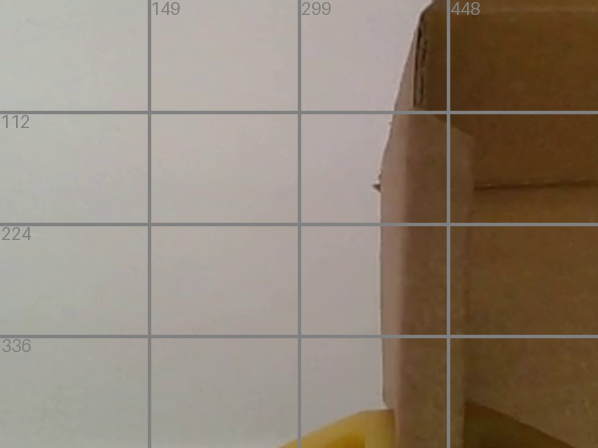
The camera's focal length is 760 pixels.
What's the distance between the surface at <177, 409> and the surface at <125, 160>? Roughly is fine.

I'd say 4 inches.

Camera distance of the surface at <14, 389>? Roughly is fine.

Looks like 10 inches.

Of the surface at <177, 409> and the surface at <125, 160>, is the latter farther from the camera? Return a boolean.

True

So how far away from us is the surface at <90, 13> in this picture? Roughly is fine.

Its depth is about 12 inches.

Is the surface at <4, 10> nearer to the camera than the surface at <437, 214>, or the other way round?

Going with the surface at <437, 214>.

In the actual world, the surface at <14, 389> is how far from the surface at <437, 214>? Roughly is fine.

Estimated: 8 inches.

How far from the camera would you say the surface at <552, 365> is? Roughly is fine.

Looks like 5 inches.

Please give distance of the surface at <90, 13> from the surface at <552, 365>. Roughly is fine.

I get 10 inches.

